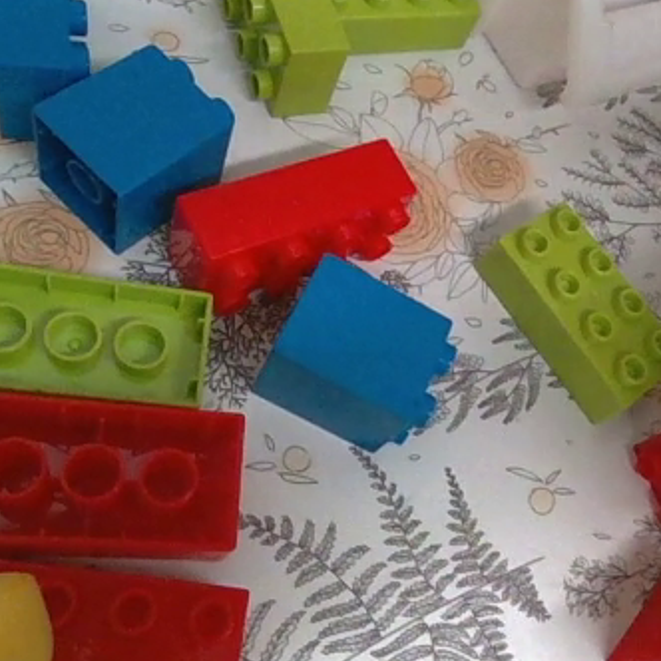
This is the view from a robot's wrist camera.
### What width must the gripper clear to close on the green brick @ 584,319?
about 3.7 cm

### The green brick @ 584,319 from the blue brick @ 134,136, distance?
about 13.6 cm

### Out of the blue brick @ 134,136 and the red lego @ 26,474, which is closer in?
the red lego

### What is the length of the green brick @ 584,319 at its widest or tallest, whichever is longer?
about 6.2 cm

